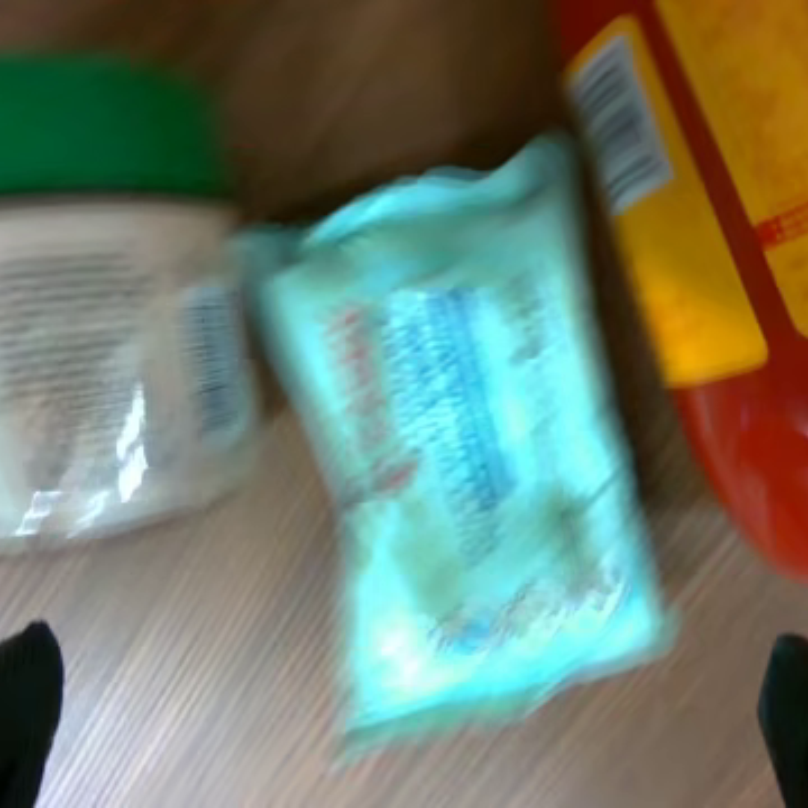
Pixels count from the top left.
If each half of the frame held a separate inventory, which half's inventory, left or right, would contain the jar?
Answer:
left
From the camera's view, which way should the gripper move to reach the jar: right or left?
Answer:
left
